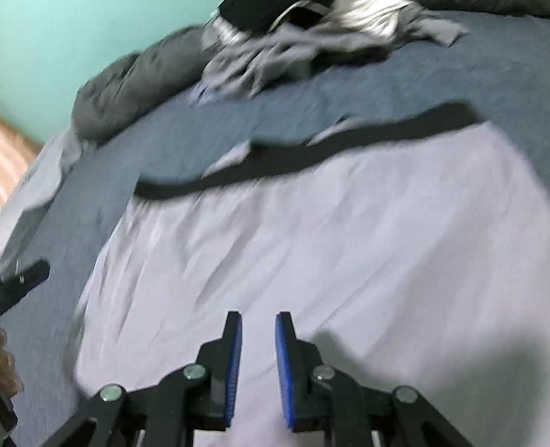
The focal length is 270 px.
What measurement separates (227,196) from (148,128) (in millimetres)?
555

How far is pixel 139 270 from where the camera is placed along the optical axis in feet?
0.987

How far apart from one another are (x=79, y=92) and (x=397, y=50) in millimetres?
1108

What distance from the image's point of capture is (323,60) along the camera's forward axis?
1.491 ft

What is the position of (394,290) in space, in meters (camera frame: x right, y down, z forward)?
(0.084, 0.045, 0.173)

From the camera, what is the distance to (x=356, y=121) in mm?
316

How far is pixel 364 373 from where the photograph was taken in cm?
14.3

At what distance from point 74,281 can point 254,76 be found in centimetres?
53.4

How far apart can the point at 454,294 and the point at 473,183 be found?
0.325ft

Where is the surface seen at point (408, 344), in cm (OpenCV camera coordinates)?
(8.5, 7.3, 14.3)

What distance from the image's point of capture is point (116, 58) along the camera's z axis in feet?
3.108

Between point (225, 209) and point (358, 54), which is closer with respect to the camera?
point (225, 209)

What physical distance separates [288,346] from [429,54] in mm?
536

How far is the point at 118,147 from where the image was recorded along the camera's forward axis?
2.437 feet

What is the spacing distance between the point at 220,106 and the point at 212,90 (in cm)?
7.9

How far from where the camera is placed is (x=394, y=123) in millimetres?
258

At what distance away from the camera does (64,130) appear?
106.4cm

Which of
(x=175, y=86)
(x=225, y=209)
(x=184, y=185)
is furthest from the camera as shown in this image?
(x=175, y=86)

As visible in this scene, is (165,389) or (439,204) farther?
(439,204)

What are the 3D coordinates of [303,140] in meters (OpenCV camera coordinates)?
(0.038, -0.109, 0.343)

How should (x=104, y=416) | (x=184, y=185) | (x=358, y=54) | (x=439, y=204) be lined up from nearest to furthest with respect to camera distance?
(x=104, y=416) < (x=439, y=204) < (x=184, y=185) < (x=358, y=54)

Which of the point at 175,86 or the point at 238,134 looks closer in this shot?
the point at 238,134

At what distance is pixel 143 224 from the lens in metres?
0.339
